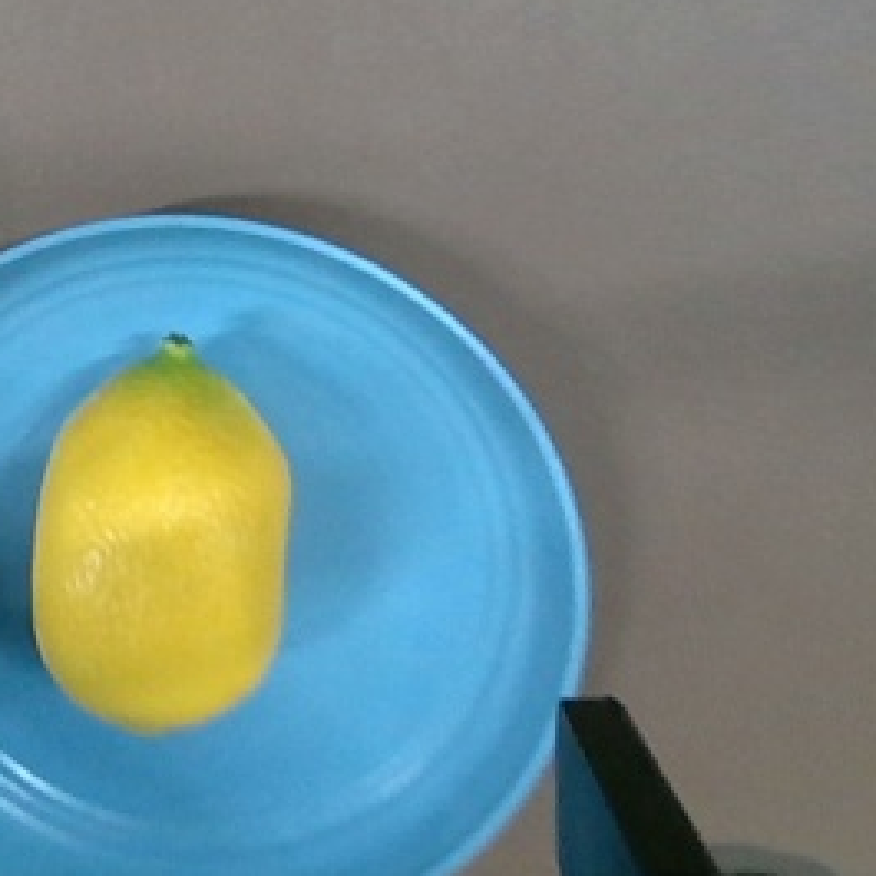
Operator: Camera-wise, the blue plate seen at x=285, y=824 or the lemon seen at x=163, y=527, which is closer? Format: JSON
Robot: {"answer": "lemon"}
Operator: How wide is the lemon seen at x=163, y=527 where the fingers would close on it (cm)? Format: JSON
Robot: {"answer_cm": 5.6}
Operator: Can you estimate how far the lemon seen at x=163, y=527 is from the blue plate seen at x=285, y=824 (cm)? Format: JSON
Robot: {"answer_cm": 11.8}
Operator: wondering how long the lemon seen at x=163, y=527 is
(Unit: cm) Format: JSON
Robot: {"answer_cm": 9.1}
